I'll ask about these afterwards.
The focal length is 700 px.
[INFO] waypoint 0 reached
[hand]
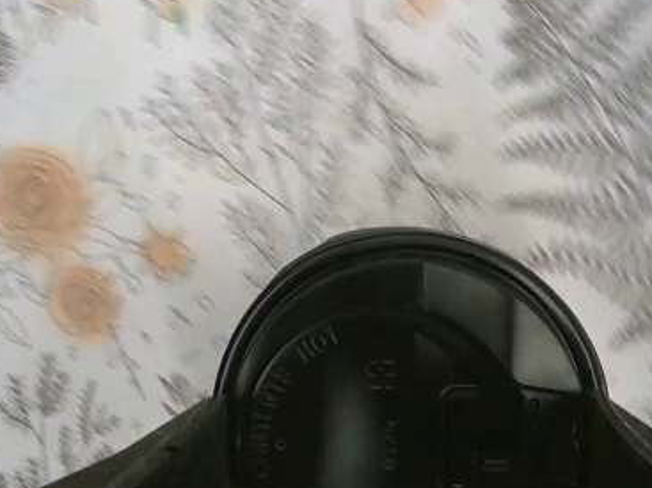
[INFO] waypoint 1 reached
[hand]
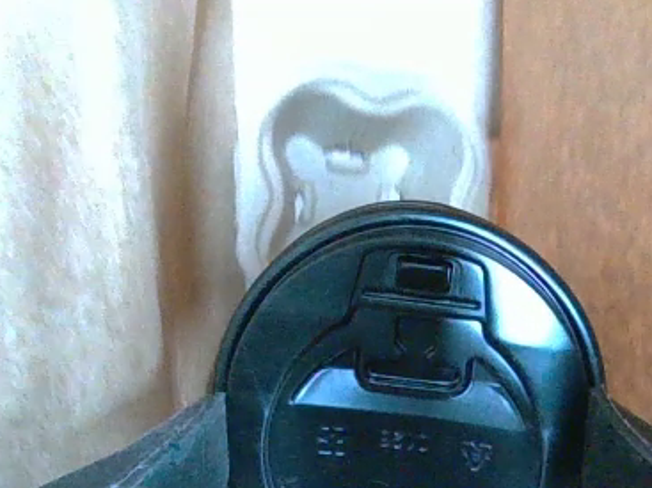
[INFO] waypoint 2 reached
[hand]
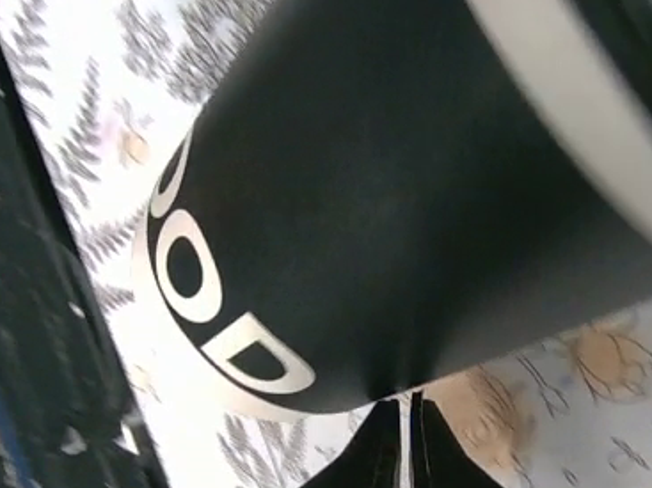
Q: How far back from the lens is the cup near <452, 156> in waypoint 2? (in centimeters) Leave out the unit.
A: 7.9
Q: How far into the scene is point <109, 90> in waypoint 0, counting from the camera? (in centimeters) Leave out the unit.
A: 27.8
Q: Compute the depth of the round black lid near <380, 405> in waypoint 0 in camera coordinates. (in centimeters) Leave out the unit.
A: 14.5
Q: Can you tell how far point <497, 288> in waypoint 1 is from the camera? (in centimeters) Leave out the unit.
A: 13.5
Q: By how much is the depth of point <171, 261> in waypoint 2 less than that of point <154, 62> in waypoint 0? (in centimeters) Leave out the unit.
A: 14.9
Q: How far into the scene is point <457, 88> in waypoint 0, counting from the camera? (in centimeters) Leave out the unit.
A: 25.5
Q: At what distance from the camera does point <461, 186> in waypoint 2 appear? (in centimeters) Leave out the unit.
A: 8.0
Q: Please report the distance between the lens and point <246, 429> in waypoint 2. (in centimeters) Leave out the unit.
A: 21.3
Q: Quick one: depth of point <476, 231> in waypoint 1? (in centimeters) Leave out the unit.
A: 13.6
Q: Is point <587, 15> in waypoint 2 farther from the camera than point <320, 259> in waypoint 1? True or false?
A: false
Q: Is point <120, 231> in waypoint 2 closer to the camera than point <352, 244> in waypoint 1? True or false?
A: false
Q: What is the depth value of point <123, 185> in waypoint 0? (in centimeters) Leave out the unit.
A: 27.7
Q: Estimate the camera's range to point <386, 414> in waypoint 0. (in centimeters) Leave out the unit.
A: 14.5
